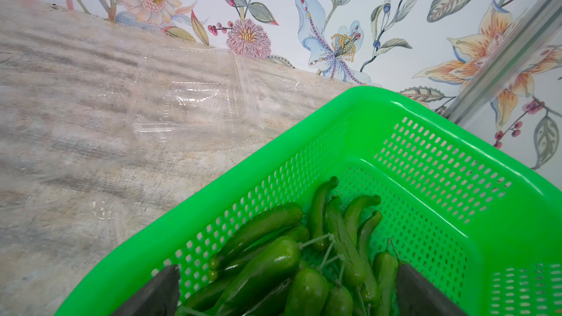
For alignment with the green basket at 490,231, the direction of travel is right.
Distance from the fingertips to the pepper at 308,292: two inches.
